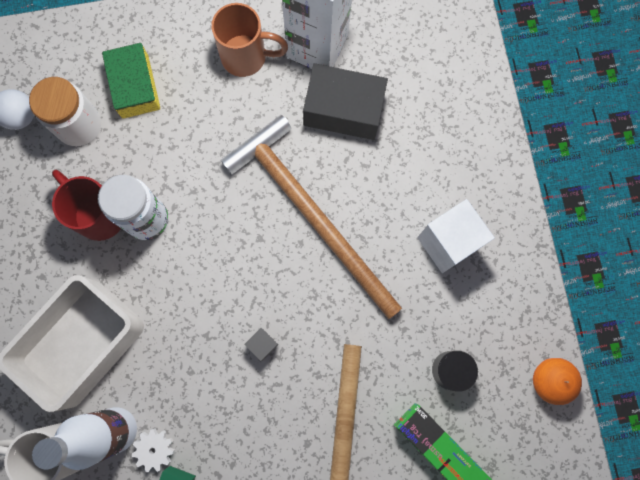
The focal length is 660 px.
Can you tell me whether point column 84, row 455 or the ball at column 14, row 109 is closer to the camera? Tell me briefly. Point column 84, row 455, I think.
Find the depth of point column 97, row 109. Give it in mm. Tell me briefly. Around 976 mm.
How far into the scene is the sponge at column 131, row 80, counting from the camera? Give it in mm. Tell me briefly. Approximately 941 mm.
